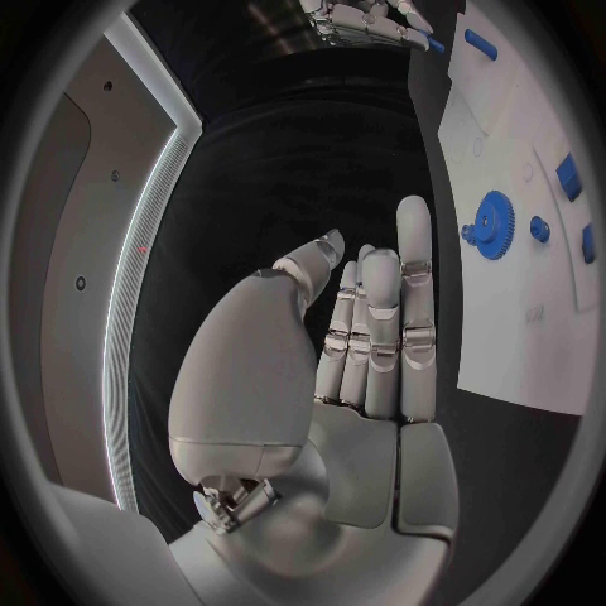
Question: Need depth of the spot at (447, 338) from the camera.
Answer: Roughly 21 cm

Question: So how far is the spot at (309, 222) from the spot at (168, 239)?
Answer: Roughly 103 cm

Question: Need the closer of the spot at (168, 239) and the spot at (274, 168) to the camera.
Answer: The spot at (274, 168)

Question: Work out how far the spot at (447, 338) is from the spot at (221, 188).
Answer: Roughly 112 cm

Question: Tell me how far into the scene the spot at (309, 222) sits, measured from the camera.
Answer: Roughly 63 cm

